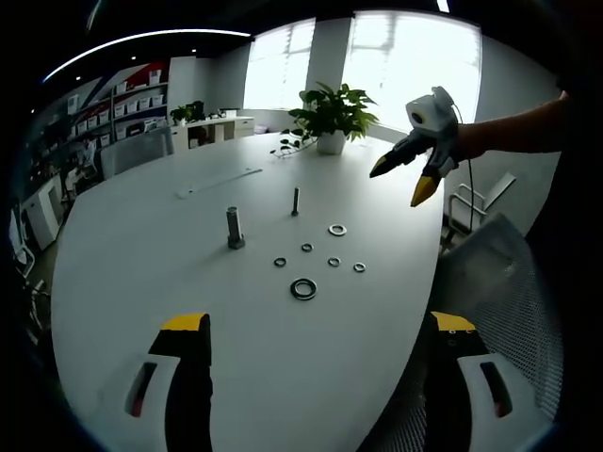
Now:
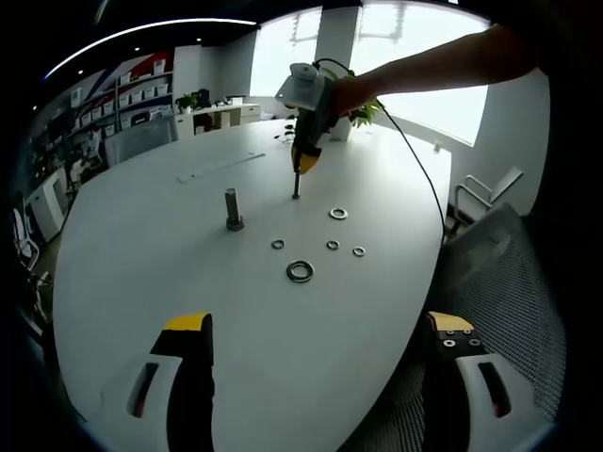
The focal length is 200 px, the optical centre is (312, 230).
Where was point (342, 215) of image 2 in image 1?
[341, 231]
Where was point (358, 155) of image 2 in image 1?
[353, 169]
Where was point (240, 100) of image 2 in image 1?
[234, 113]
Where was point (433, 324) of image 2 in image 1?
on the gripper
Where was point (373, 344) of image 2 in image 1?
[378, 356]
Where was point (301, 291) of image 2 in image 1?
[304, 308]
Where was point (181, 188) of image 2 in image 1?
[179, 204]
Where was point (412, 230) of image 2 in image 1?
[409, 243]
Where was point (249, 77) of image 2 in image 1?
[242, 90]
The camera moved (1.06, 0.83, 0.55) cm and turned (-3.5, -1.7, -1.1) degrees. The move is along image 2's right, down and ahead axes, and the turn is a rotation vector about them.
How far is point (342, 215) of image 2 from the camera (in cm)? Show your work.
In image 1: (341, 231)
Lens distortion: small
Corrected for the turn = (341, 231) rotated by (3.5, 1.7, 1.1) degrees = (347, 219)
Parallax in x = 347 − 342 = 5 px, too small to triangulate
Depth ≈ 37.5 cm
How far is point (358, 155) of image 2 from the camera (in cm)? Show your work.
In image 1: (353, 169)
Lens distortion: small
Corrected for the turn = (353, 169) rotated by (3.5, 1.7, 1.1) degrees = (361, 156)
Parallax in x = 361 − 358 = 3 px, too small to triangulate
Depth ≈ 71.4 cm
